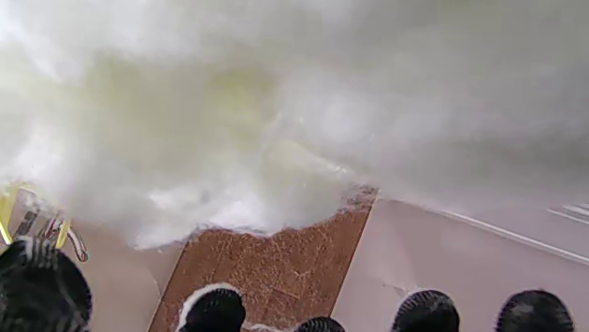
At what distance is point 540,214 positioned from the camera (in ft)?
1.484

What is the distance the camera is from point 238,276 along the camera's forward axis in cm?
47.9

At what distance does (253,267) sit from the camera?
47.8 cm

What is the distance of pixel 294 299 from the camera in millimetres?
463

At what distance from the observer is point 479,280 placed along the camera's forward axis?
446mm

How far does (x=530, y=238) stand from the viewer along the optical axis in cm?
44.8
